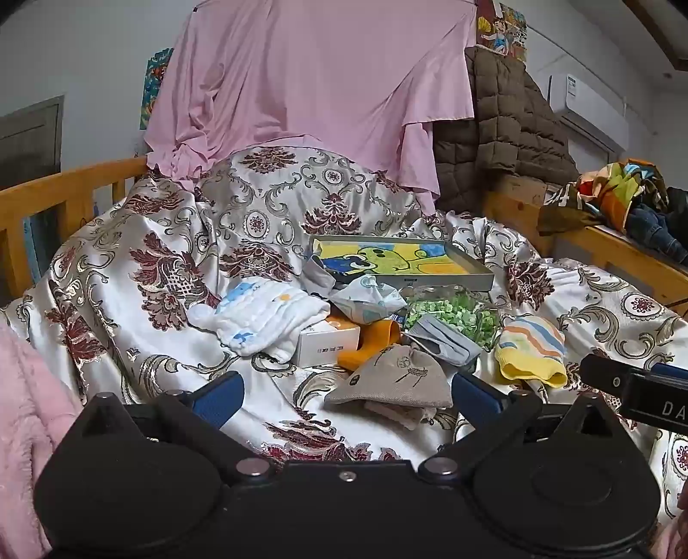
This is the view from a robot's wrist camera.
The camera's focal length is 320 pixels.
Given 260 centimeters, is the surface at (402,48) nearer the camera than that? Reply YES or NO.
YES
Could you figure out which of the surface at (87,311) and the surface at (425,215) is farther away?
surface at (425,215)
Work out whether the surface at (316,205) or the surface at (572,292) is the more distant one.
surface at (316,205)
